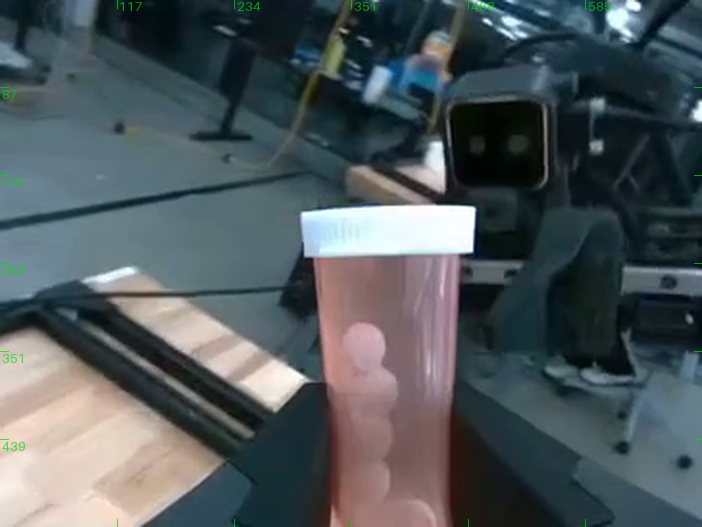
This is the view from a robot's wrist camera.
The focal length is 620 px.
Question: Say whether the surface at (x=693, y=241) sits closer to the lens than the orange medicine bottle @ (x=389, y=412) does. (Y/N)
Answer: N

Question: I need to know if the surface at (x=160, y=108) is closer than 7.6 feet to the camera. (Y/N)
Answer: N

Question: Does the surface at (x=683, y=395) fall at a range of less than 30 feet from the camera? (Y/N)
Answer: Y

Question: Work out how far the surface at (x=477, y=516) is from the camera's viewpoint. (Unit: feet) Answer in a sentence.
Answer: Looking through the camera, the surface at (x=477, y=516) is about 0.3 feet away.

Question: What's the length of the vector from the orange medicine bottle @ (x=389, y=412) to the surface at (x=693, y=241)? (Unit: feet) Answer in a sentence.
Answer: Between the orange medicine bottle @ (x=389, y=412) and the surface at (x=693, y=241), the distance is 0.7 feet.

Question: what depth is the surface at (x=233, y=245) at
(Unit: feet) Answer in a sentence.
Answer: The camera depth at the surface at (x=233, y=245) is 10.4 feet.

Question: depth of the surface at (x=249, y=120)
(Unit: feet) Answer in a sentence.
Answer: The surface at (x=249, y=120) appears at a camera distance of 15.7 feet.

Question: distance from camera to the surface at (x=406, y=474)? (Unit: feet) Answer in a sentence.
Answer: The estimated depth of the surface at (x=406, y=474) from the camera is 0.3 feet.

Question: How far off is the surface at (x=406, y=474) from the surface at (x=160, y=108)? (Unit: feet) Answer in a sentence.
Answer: The actual distance between the surface at (x=160, y=108) and the surface at (x=406, y=474) is close to 16.9 feet.

